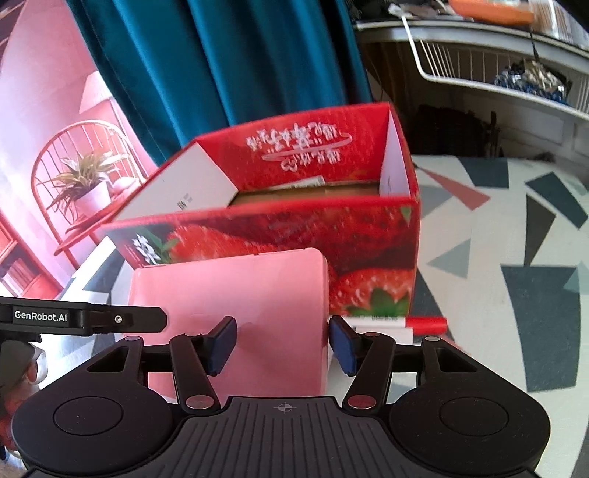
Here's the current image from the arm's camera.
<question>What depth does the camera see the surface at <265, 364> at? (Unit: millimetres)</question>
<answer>approximately 136 millimetres</answer>
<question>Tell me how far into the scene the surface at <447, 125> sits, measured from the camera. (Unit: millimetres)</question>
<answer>approximately 608 millimetres</answer>
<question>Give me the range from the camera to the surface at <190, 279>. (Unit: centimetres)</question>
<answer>approximately 17.7 centimetres</answer>
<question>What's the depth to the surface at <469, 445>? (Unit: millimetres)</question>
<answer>approximately 35 millimetres</answer>
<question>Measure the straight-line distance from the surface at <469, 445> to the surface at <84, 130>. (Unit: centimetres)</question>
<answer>approximately 105.9 centimetres</answer>
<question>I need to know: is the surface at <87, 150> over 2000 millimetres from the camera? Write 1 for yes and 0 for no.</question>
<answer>0</answer>
